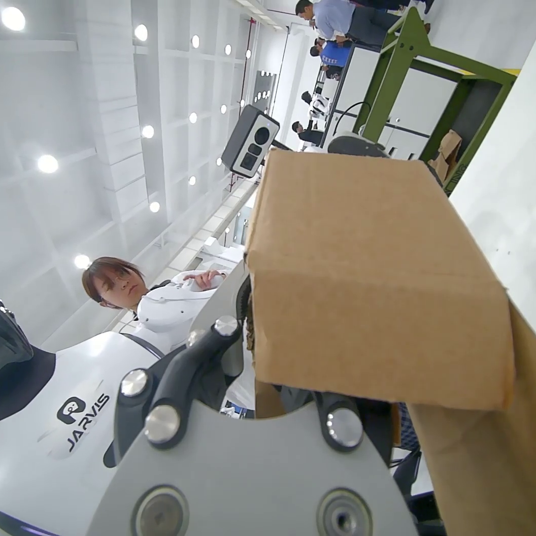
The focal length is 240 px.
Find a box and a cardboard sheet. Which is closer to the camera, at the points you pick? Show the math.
Box: pixel (444, 162), depth ≈ 74.5 cm
Cardboard sheet: pixel (376, 296), depth ≈ 6.6 cm
Comparison: 6.6 < 74.5
Closer to the camera: cardboard sheet
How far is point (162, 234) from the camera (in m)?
5.186
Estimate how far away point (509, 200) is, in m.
0.320
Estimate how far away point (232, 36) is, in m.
4.909
